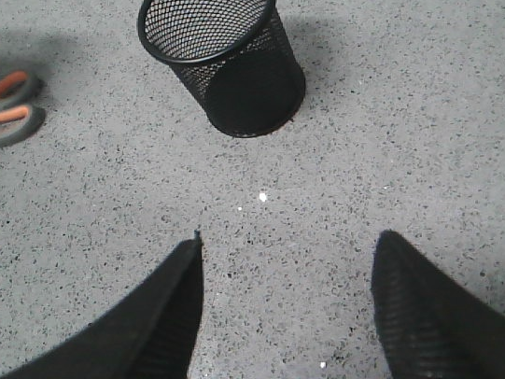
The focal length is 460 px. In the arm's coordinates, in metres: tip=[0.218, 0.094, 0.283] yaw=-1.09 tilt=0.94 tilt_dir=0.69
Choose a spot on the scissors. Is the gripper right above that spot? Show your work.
Scissors: pixel (12, 118)
Going straight down, the gripper lands at: (378, 351)
Offset right in the image ≈ -0.290 m
Offset up in the image ≈ 0.205 m
Image right, in the arm's axes = (cos(yaw), sin(yaw)) = (cos(-1.09), sin(-1.09)) = (0.462, -0.887)
Image up, in the arm's axes = (-sin(yaw), cos(yaw)) = (0.887, 0.462)
Move = offset right × image right + offset up × image up = -0.290 × (0.462, -0.887) + 0.205 × (0.887, 0.462) = (0.048, 0.352) m
Goal = tip + move = (0.218, 0.094) + (0.048, 0.352) = (0.266, 0.446) m
Length of the move = √(0.048² + 0.352²) = 0.355 m
Lined up (within 0.02 m)? 0.355 ≥ 0.02, so no
